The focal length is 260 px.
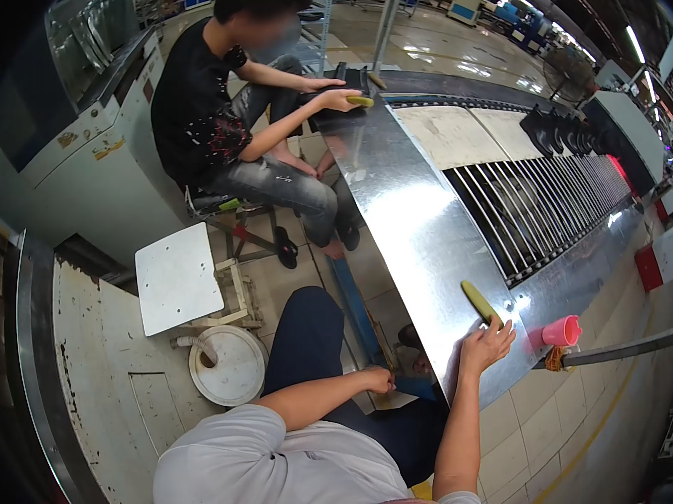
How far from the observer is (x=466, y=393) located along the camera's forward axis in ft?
1.347

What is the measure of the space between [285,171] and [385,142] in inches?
12.59

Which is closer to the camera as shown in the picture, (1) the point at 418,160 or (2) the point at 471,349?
(2) the point at 471,349

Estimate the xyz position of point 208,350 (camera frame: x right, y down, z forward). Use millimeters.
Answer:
(-459, 342, 786)

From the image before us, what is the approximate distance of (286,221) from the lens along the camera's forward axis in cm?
142.6

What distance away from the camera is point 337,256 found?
42.63 inches

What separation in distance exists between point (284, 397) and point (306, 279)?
37.05 inches

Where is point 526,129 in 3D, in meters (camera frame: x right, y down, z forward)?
(0.963, -0.652, 0.948)

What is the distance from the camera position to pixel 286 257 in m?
1.325

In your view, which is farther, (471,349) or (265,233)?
(265,233)

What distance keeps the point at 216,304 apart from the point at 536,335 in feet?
2.960

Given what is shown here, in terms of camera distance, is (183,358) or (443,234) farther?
(183,358)

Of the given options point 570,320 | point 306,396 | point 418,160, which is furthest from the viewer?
point 418,160

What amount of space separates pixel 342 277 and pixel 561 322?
2.793 ft

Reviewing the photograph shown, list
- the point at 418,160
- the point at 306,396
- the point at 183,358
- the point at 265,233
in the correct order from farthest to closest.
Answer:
the point at 265,233 > the point at 183,358 > the point at 418,160 > the point at 306,396

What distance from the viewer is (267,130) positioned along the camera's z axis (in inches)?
24.60

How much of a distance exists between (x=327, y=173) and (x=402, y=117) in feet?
1.234

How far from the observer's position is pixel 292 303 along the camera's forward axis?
0.633 metres

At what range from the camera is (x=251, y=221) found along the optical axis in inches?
55.39

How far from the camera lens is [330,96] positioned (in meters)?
0.626

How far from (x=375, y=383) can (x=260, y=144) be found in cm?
66.6

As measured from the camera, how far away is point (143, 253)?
696 millimetres

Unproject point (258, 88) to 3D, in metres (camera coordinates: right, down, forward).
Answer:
(-0.305, -0.616, 0.797)
